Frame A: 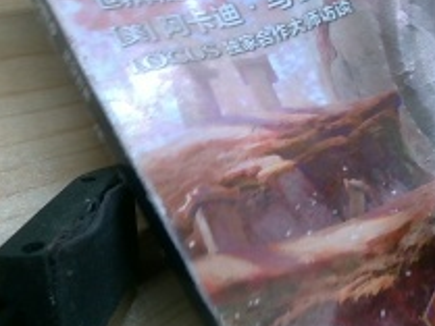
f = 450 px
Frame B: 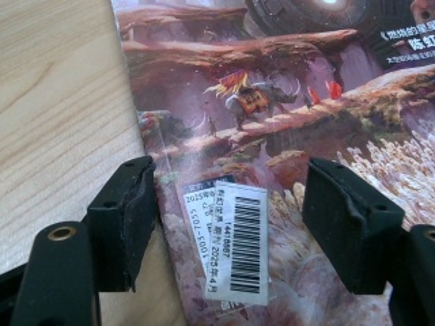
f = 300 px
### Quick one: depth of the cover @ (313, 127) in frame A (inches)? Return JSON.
{"value_in": 3.6}

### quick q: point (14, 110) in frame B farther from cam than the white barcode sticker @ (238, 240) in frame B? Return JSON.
{"value": true}

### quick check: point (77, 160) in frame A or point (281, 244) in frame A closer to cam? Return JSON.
{"value": "point (281, 244) in frame A"}

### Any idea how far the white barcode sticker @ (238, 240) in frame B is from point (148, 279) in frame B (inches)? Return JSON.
{"value_in": 1.3}

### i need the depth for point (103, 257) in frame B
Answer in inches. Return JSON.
{"value_in": 2.7}

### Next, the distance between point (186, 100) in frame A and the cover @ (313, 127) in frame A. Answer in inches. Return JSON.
{"value_in": 1.1}

